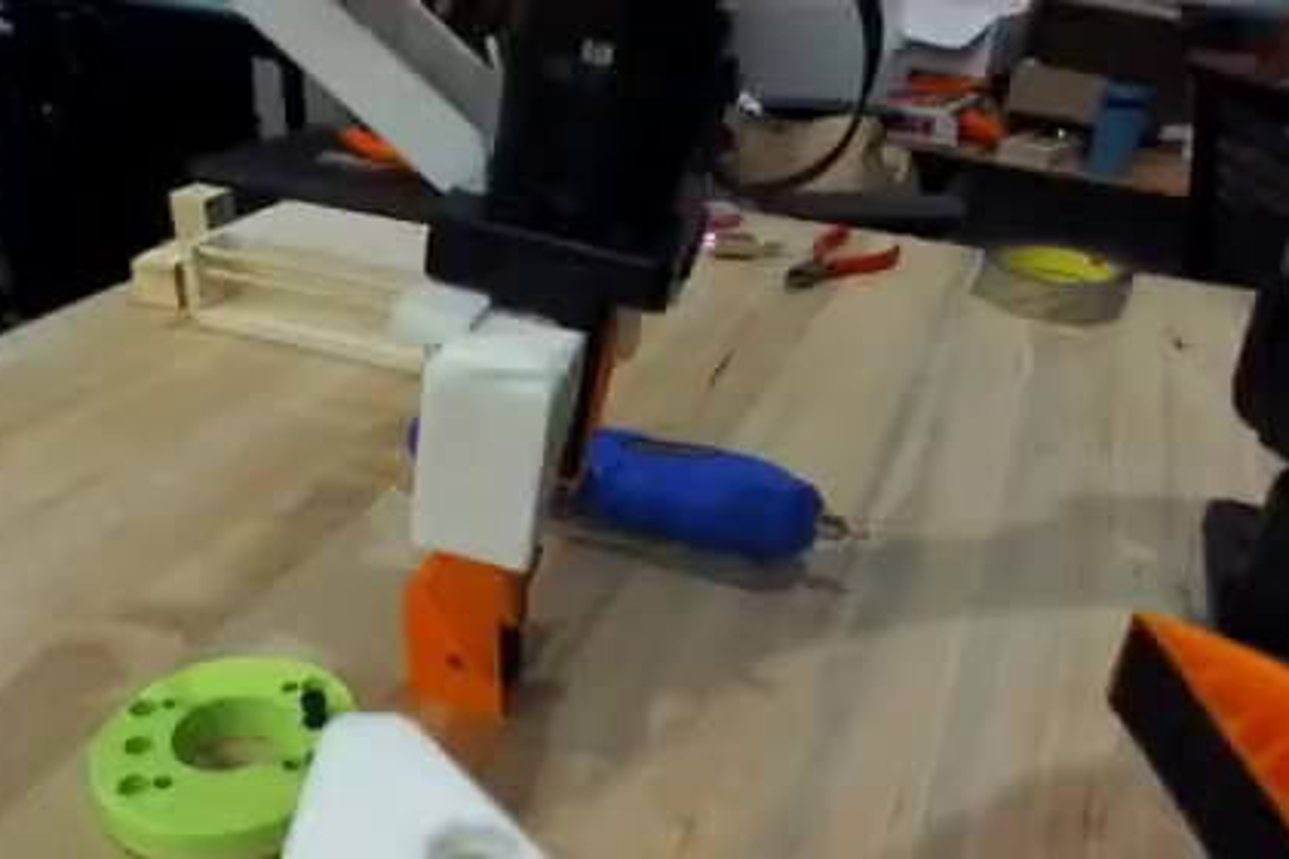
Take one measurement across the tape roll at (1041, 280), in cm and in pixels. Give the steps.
Actual size: about 10.0 cm
Edge pixels: (981, 276), (1127, 292)
Size in pixels = sqrt((1127 - 981)^2 + (292 - 276)^2) = 147 px
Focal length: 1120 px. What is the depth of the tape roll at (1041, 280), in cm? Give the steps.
Distance = focal length * actual size / size in pixels = 1120 * 10.0 / 147 = 76.2 cm
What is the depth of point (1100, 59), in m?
2.173
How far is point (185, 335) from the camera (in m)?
0.708
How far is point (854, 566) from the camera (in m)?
0.517
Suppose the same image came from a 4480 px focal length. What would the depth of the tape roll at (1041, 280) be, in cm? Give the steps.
Distance = focal length * actual size / size in pixels = 4480 * 10.0 / 147 = 304.8 cm
